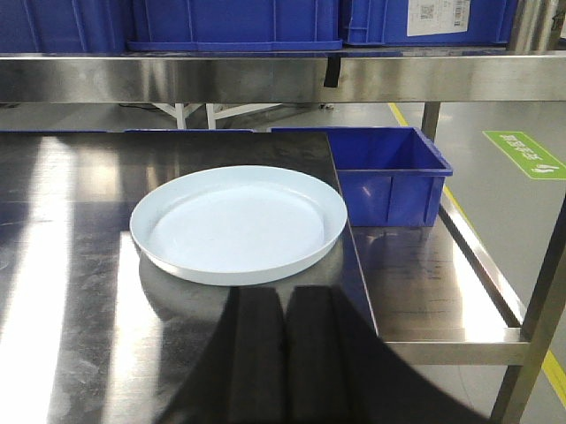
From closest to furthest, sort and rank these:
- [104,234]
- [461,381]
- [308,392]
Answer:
[308,392], [104,234], [461,381]

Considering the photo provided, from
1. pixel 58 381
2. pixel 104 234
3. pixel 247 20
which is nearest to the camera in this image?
pixel 58 381

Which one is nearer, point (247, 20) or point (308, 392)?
point (308, 392)

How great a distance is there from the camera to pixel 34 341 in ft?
0.917

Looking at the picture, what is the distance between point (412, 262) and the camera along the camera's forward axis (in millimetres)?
1067

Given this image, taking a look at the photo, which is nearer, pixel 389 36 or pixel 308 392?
pixel 308 392

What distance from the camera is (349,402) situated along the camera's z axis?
0.076 m

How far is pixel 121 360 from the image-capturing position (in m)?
0.265

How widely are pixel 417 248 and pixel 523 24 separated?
24.99 inches

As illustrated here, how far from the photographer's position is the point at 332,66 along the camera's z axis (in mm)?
575

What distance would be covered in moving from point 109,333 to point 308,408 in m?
0.245

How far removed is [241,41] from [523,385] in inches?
33.27

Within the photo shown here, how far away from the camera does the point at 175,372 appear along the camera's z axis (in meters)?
0.258

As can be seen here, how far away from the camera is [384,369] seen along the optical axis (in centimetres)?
8.0

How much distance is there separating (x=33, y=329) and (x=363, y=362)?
278 millimetres

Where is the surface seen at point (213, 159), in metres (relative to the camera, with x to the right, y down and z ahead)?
(-0.085, -0.047, 0.541)

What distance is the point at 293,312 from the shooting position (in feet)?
0.337

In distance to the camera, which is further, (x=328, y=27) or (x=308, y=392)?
(x=328, y=27)

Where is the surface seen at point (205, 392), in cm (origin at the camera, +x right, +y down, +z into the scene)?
(-1.4, 3.4, 7.8)

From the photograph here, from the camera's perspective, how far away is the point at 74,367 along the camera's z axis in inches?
10.28

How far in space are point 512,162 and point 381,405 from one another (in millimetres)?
2655

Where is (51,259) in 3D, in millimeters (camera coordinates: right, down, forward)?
(-187, 50, 358)
